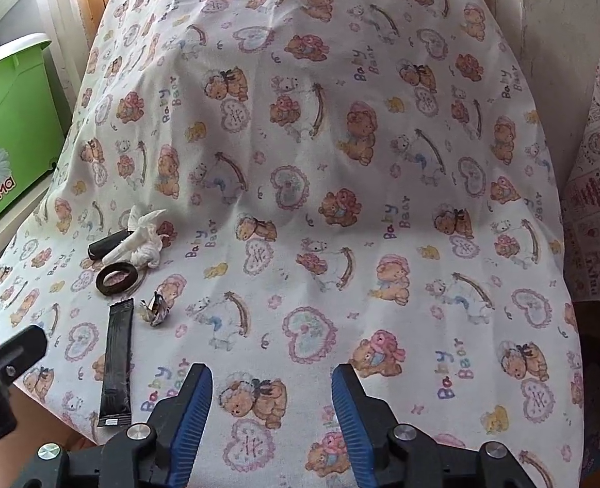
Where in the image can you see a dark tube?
[106,247]

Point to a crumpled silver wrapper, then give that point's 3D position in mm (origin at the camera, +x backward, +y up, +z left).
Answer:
(155,310), at (-198, -43, 99)

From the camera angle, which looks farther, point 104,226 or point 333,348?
point 104,226

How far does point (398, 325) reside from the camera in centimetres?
17.7

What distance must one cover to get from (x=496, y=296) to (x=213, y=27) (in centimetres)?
30.5

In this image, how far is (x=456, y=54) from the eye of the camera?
0.805ft

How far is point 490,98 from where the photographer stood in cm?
25.3

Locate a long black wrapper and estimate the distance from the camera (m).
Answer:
(117,355), 0.172 m

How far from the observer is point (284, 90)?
220 mm

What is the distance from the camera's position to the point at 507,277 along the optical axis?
203 millimetres

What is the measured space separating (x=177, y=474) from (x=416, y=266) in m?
0.197

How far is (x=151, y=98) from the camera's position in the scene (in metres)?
0.239

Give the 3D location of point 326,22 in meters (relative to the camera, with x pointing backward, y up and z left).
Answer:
(-0.219, 0.187, -0.027)

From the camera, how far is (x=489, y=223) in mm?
245

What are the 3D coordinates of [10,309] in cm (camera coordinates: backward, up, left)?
(-21.7, -5.4, 29.5)

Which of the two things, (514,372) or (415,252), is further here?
(415,252)

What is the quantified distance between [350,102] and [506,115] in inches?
6.88

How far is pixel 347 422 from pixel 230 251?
17.8cm

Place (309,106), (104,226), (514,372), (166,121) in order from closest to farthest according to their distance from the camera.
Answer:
(514,372) → (309,106) → (166,121) → (104,226)

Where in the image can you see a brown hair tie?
(116, 278)

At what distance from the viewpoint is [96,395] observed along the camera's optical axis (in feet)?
0.497
